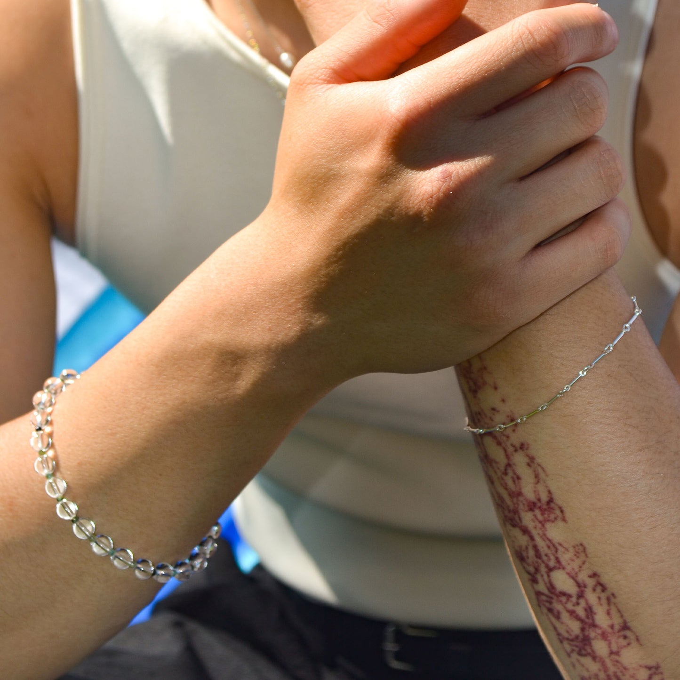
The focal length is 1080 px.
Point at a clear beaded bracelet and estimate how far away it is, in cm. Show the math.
Location: (85, 524)
Edge pixels: (30, 415), (171, 579)
Apparent size = √((171 − 30)² + (579 − 415)²) = 216 px
Actual size ≈ 6.9 cm
Depth = focal length × actual size ÷ apparent size = 1080 × 6.9 ÷ 216 = 34.5 cm
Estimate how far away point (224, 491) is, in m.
0.35
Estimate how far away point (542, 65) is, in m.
0.29
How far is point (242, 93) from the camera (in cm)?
37.4
